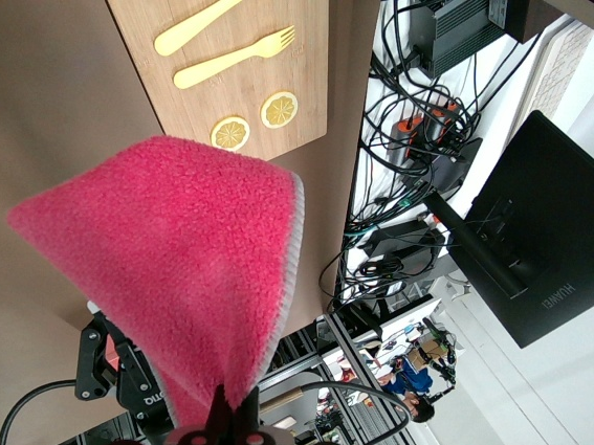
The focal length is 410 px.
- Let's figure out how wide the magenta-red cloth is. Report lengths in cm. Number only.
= 10.6
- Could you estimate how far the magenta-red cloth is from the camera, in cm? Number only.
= 19.1
